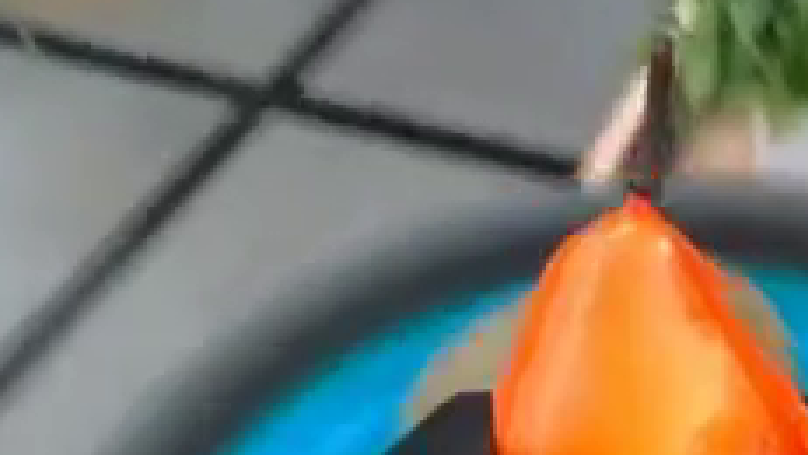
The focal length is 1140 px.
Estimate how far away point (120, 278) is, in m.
1.75
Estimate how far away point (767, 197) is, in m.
0.21
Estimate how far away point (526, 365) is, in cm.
9.8
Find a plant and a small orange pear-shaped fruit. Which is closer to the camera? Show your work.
Plant: at (806, 36), depth ≈ 44.6 cm
Small orange pear-shaped fruit: at (652, 418), depth ≈ 9.0 cm
Depths: 9.0 < 44.6
Closer to the camera: small orange pear-shaped fruit
